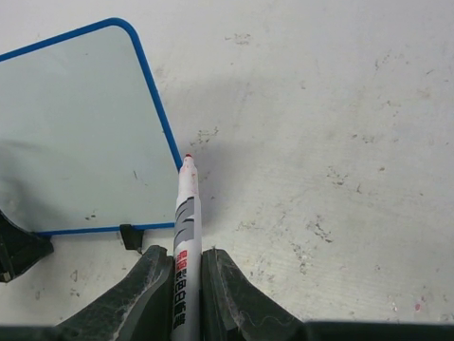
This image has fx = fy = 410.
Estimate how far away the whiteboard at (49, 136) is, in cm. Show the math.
Physical size ≈ 21.2 cm
Opposite edges: (20, 49), (83, 232)
Size in the image = √((83 − 20)² + (232 − 49)²) = 194 px
Depth = focal length × physical size / size in the image = 410 × 21.2 / 194 = 44.8 cm
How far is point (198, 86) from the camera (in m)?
0.53
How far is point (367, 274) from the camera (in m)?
0.37
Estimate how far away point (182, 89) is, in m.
0.54
